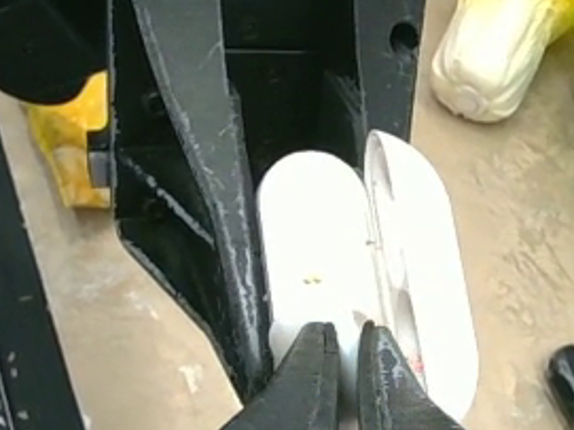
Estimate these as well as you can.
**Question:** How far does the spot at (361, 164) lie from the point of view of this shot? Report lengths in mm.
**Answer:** about 183 mm

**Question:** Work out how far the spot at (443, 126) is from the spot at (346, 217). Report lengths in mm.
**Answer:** about 515 mm

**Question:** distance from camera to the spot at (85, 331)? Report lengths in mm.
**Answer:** about 543 mm

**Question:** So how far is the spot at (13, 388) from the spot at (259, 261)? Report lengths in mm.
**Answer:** about 392 mm

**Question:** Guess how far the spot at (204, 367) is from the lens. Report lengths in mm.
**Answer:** about 530 mm

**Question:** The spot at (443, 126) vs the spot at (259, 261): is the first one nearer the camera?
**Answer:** nope

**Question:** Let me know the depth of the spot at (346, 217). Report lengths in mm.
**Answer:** about 173 mm

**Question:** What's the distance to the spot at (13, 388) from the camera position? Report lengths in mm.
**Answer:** about 517 mm

